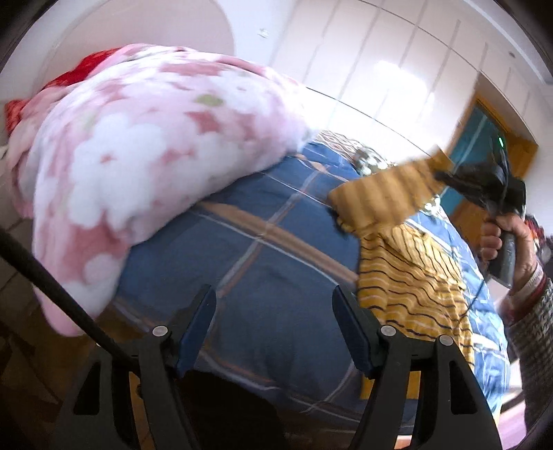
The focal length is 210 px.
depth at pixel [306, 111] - 45.4 cm
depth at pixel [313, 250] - 34.5 cm
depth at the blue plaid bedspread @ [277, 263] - 29.2 cm
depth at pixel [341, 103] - 188.3 cm
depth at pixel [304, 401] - 20.1 cm
